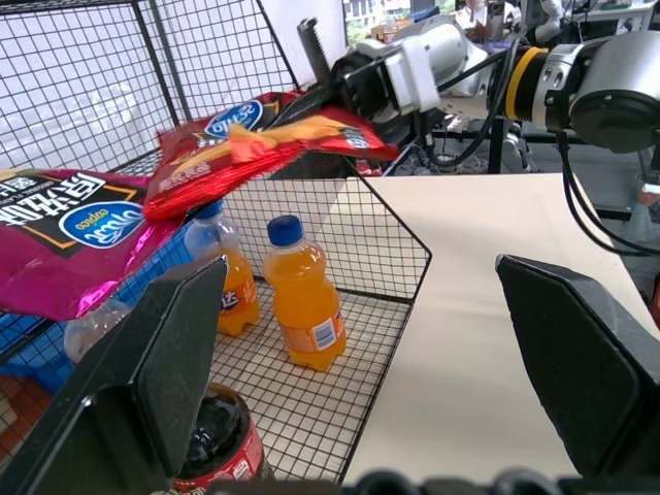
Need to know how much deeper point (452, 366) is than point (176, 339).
0.297 metres
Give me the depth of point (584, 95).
0.286 metres
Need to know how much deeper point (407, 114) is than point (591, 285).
0.228 metres
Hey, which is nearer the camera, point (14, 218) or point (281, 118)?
point (14, 218)
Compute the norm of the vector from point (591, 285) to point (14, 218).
0.233 metres
